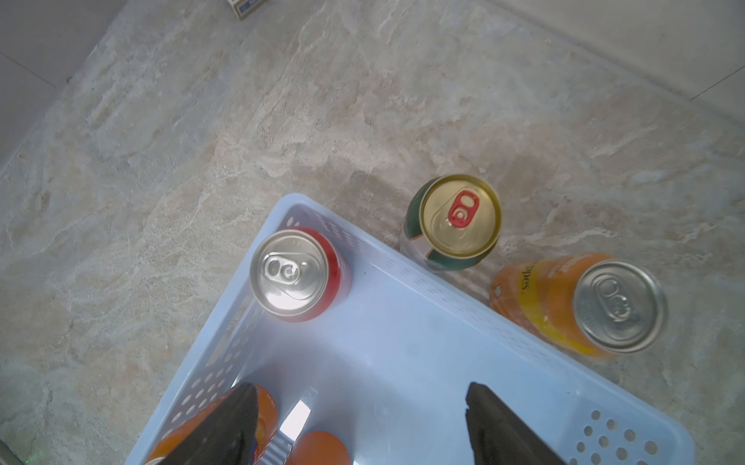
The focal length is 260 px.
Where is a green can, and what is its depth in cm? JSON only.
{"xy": [448, 235], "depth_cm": 17.5}
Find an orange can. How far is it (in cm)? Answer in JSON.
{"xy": [588, 301], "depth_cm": 16.4}
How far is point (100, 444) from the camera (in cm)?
28.8
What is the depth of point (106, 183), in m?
0.330
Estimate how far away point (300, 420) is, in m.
0.273
